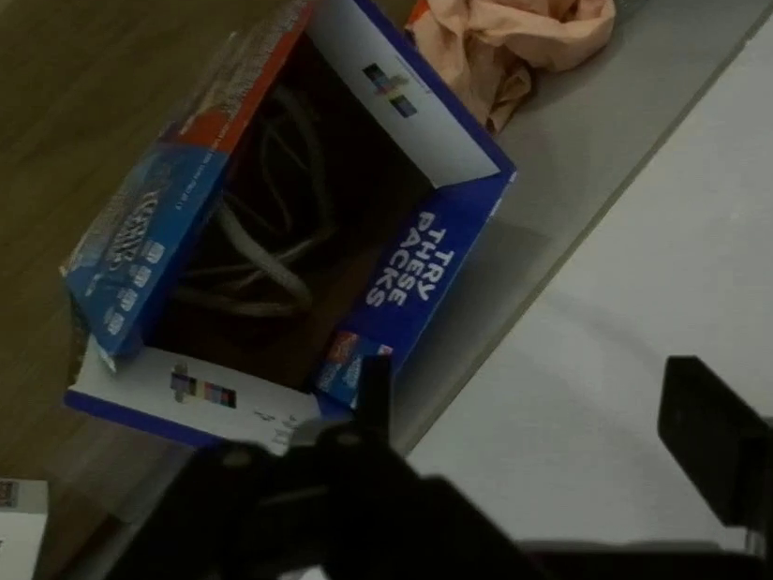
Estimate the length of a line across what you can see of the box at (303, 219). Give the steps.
True size ≈ 25.8 cm
Edge pixels: (143, 428), (424, 62)
Apparent size = √((424 − 143)² + (428 − 62)²) = 461 px
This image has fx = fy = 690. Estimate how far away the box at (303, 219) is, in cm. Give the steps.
Distance = focal length × true size ÷ apparent size = 690 × 25.8 ÷ 461 = 38.6 cm
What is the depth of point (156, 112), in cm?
55.1
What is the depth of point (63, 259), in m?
0.542
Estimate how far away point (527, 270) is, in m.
0.497
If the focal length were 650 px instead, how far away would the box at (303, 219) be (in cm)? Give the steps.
Distance = focal length × true size ÷ apparent size = 650 × 25.8 ÷ 461 = 36.4 cm
